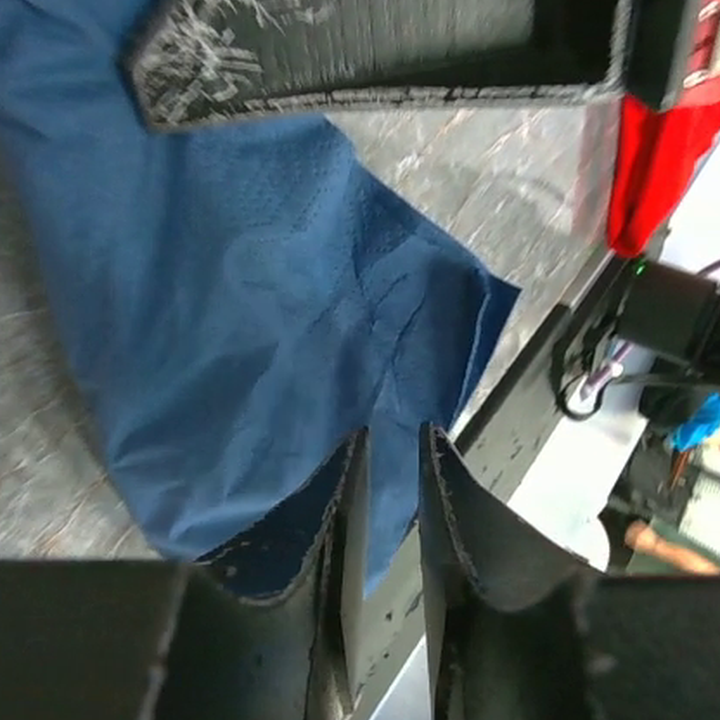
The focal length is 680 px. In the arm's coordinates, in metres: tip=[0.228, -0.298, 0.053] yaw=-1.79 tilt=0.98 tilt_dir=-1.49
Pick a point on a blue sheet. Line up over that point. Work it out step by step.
Blue sheet: pixel (257, 307)
Going straight down, the gripper lands at: (309, 402)
Offset right in the image: about -0.006 m
Offset up in the image: about 0.026 m
Image right, in the arm's axes = (cos(yaw), sin(yaw)) = (cos(-1.79), sin(-1.79)) = (-0.217, -0.976)
Image up, in the arm's axes = (-sin(yaw), cos(yaw)) = (0.976, -0.217)
Move = offset right * image right + offset up * image up = -0.006 * (-0.217, -0.976) + 0.026 * (0.976, -0.217) = (0.027, 0.000) m
Target = tip + move = (0.228, -0.298) + (0.027, 0.000) = (0.255, -0.298) m
Length of the move = sqrt(0.027^2 + 0.000^2) = 0.027 m
Already lined up (within 0.02 m)? 0.027 >= 0.02, so no
